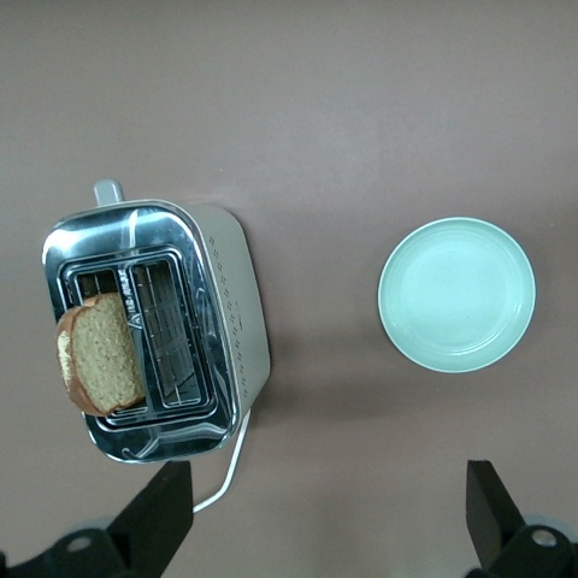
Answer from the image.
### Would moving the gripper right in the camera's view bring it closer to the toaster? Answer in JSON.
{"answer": "no"}

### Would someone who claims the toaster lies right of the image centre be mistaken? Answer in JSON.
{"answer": "yes"}

